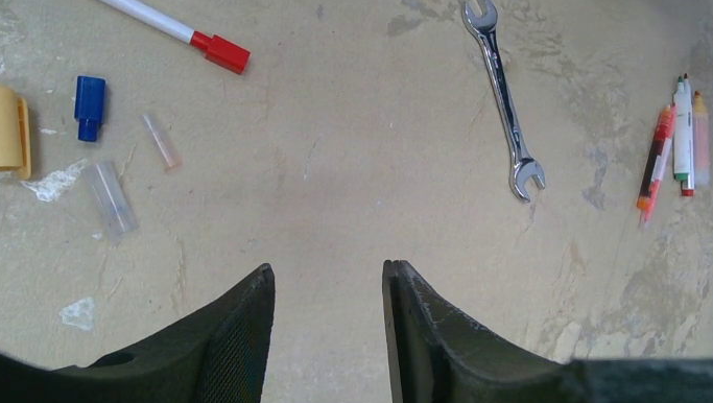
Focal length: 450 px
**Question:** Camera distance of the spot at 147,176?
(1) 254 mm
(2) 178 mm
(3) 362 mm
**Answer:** 1

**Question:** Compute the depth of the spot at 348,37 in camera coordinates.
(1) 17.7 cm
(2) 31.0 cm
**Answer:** 2

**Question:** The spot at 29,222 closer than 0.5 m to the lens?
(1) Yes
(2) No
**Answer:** 1

